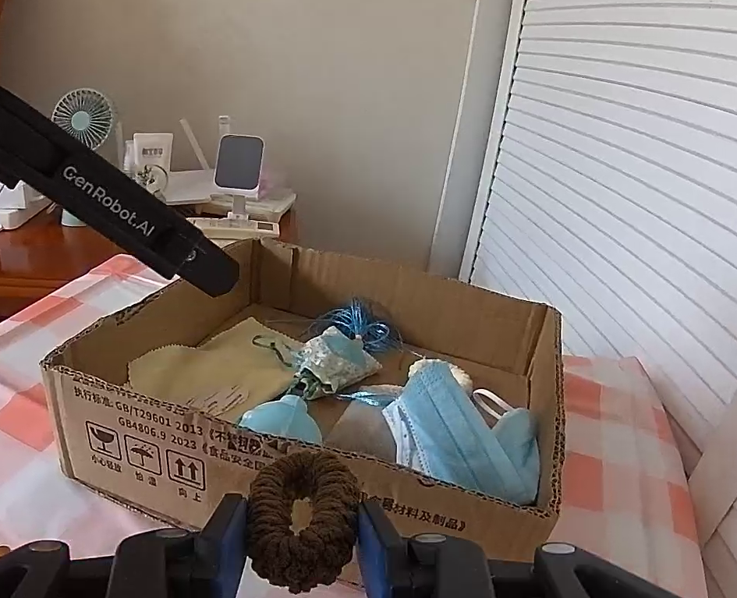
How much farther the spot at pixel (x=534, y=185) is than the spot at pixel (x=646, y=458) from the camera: 45.3 cm.
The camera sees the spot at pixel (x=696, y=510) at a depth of 37.2 cm.
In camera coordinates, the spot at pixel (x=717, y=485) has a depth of 35.8 cm.
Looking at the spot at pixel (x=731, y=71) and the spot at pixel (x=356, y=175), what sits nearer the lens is the spot at pixel (x=731, y=71).
